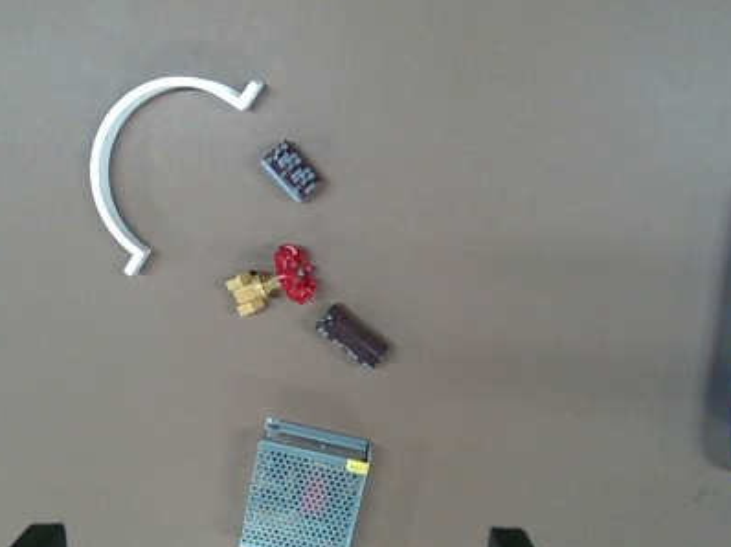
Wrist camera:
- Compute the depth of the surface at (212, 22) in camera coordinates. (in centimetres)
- 59.4 centimetres
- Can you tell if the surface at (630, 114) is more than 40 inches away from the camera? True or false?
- false
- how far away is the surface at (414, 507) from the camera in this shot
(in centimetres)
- 66.6 centimetres
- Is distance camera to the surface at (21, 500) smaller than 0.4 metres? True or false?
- false
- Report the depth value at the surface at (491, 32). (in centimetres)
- 59.3 centimetres
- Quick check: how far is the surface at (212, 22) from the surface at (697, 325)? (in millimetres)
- 489 millimetres
